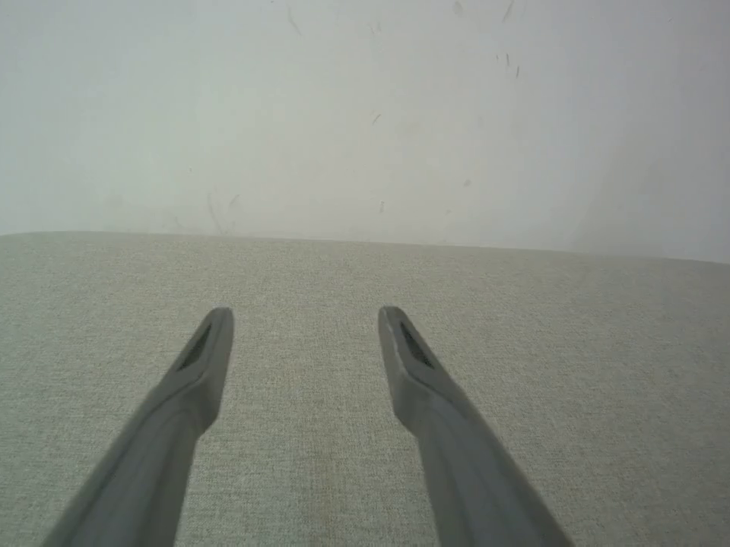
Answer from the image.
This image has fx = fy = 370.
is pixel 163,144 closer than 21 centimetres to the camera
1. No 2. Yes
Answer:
1
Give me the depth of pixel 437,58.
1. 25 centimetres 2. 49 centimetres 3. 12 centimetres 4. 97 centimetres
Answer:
2
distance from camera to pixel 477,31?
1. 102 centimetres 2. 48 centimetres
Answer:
2
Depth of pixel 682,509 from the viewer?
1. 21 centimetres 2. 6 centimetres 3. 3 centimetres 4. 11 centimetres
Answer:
1
